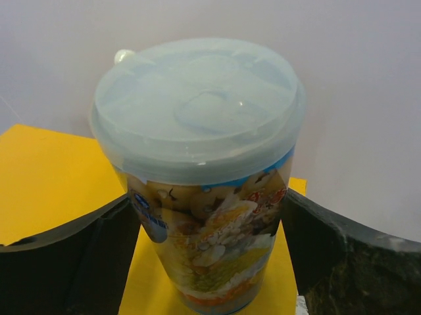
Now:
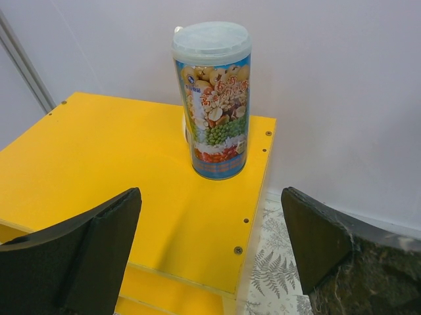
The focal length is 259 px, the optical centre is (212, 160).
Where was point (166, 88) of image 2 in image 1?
hidden
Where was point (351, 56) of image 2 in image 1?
[400, 101]
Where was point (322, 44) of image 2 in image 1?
[353, 83]
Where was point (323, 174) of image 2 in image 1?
hidden
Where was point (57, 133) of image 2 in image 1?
out of view
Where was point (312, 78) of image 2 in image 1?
[333, 130]
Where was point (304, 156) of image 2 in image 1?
hidden
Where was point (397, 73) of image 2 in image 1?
out of view
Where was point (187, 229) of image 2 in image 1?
out of view
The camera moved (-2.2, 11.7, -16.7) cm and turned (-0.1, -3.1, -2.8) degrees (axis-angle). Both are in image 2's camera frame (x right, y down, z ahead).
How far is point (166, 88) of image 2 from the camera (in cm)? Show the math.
Match in image 1: hidden, so can't triangulate
Depth ≈ 58.0 cm
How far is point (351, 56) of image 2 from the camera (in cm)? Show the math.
Match in image 1: (400, 101)
Lens distortion: small
Corrected for the turn = (400, 101) rotated by (0.1, 3.1, 2.8) degrees = (425, 108)
Disparity in x = 425 - 351 = 74 px
Pixels from centre = 425 - 212 = 213 px
Depth = (focal length × move right - pixels from centre × move ahead) / disparity = (259 × (-2.2) - 213 × (-16.7)) / 74 = (-569.8 - (-3557.1)) / 74 = 2987.3 / 74 = 40.4 cm
